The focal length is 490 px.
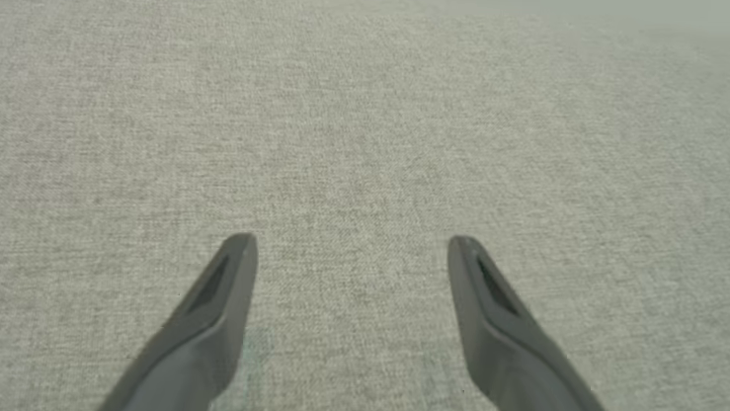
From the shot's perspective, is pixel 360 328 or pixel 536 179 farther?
pixel 536 179

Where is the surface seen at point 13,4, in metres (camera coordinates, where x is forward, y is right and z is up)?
(0.215, -0.165, 0.095)

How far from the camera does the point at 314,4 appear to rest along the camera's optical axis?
10.88 inches

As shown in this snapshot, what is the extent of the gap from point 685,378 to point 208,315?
13.8 centimetres

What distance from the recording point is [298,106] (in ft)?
0.633

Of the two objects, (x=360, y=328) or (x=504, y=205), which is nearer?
(x=360, y=328)

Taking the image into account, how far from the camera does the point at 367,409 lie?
0.376ft

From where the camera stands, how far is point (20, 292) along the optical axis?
0.378 feet

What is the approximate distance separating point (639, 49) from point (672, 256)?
20.5 cm

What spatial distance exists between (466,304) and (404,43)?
0.193 m

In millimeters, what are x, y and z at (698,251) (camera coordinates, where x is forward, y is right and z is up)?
(180, 122, -17)

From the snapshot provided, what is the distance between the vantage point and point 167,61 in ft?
0.653

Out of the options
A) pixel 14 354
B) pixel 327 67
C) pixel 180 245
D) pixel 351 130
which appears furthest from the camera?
pixel 327 67

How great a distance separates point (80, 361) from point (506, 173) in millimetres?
153

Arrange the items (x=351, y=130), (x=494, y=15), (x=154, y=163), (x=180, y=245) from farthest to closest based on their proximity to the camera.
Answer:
(x=494, y=15), (x=351, y=130), (x=154, y=163), (x=180, y=245)

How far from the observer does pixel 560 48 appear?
29.4 cm

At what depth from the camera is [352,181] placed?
167 mm

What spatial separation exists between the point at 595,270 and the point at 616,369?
1.41 inches

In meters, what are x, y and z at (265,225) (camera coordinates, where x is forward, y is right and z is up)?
(0.147, -0.031, -0.006)

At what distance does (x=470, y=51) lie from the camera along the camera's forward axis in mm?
263

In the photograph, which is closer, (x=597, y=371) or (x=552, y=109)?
(x=597, y=371)

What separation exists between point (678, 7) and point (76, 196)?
87.7cm

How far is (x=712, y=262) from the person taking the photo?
0.582 ft
